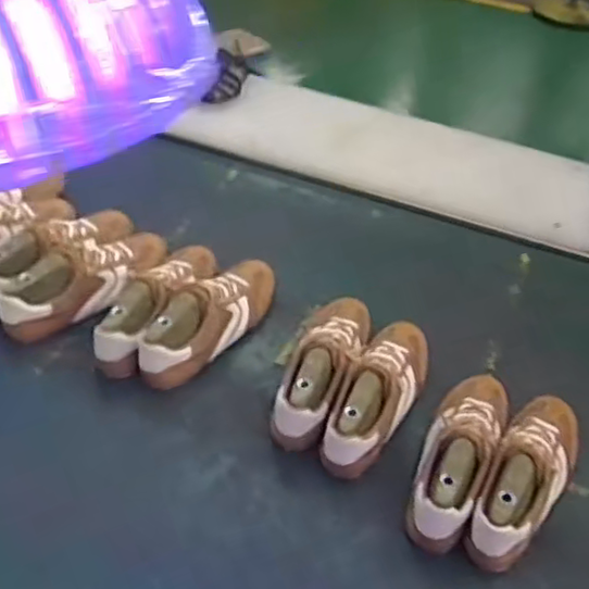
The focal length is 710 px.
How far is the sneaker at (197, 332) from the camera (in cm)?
95.0
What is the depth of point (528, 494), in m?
0.770
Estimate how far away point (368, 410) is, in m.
0.841
